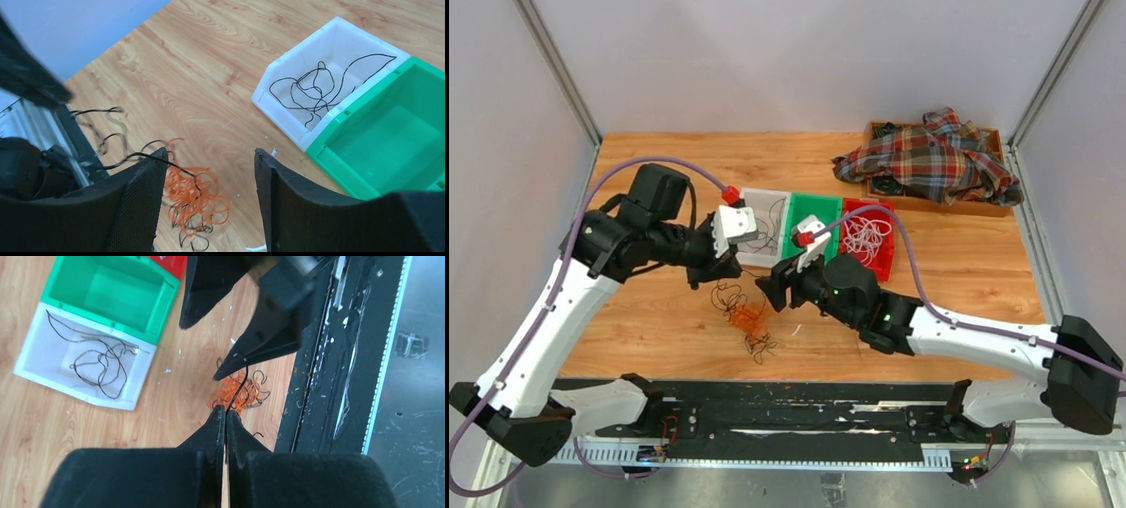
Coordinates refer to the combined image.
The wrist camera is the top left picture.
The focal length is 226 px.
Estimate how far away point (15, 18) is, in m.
0.45
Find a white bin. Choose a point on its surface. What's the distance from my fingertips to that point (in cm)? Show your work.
Where the fingertips would meet: pixel (211, 154), depth ≈ 14.9 cm
White bin: pixel (278, 112), depth ≈ 34.0 cm
Ahead = object depth − fingertip depth = 34.0 − 14.9 = 19.1 cm
Right of the fingertips ≈ 9.3 cm
Down from the fingertips ≈ -3.8 cm
Distance = √(ahead² + right² + down²) = √(19.1² + 9.3² + (-3.8)²) = 21.6 cm
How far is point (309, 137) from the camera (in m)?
0.30
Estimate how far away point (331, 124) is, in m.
0.28
